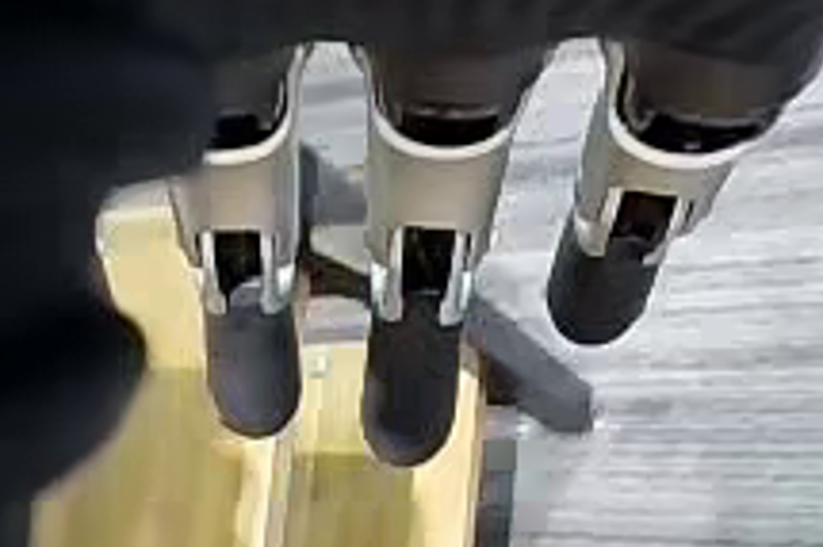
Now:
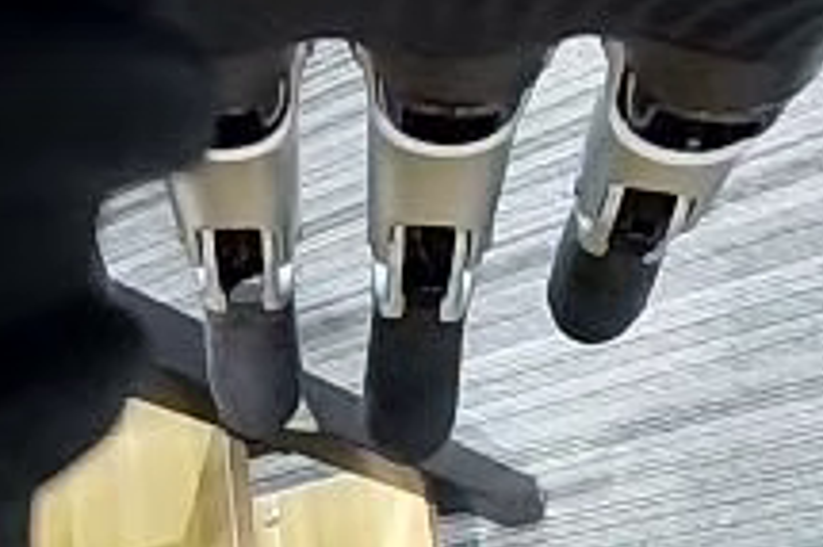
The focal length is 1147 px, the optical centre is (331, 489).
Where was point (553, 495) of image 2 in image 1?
[607, 409]
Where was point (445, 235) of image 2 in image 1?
on the gripper
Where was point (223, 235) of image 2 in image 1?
on the gripper
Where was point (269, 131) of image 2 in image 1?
on the gripper
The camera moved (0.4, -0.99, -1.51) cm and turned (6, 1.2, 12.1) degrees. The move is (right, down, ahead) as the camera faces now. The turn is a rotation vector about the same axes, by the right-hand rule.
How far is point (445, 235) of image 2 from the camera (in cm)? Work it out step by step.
In image 1: it moves with the camera, so can't triangulate
Depth by eye ≈ 15.1 cm
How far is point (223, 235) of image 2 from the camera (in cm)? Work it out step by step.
In image 1: it moves with the camera, so can't triangulate
Depth by eye ≈ 14.1 cm
